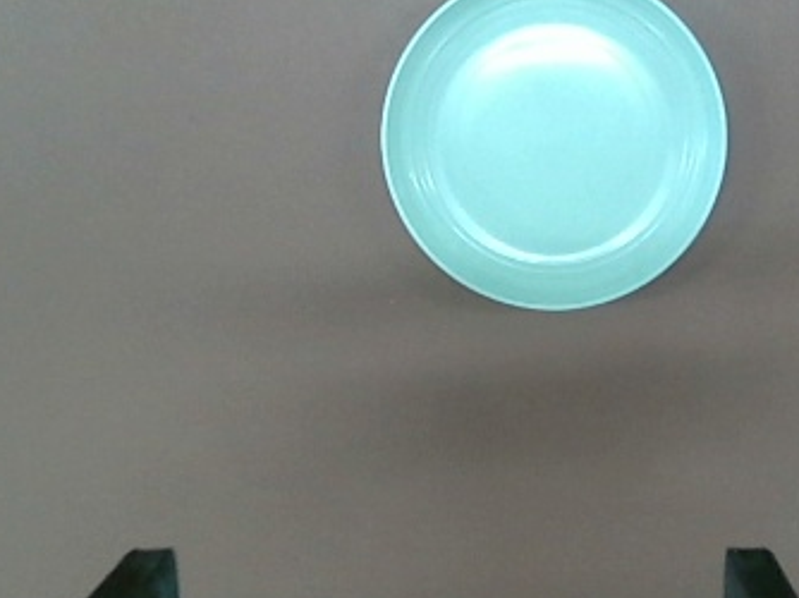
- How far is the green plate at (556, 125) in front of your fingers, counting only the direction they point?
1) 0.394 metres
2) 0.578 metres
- 1
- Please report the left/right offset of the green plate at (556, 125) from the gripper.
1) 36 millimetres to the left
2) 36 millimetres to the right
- 2
